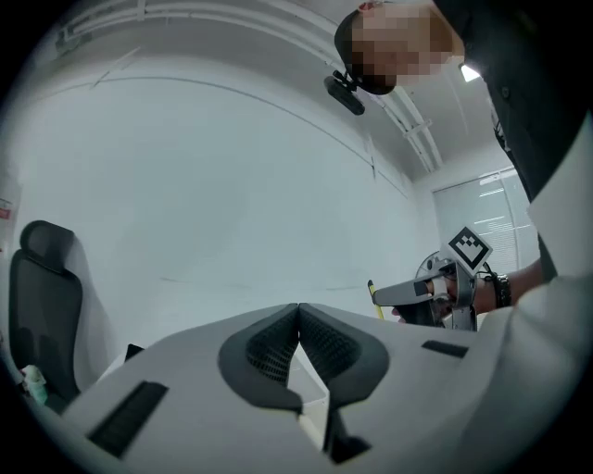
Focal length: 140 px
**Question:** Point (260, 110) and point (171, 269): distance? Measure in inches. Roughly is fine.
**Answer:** Close to 37 inches.

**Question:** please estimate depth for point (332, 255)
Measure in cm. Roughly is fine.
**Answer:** About 76 centimetres from the camera.

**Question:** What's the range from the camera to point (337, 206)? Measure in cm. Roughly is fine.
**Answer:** Maybe 84 centimetres.

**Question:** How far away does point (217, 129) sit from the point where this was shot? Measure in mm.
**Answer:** 530 millimetres.

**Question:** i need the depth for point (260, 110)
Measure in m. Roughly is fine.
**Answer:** 0.66 metres or so.

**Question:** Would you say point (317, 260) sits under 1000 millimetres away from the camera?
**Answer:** Yes.

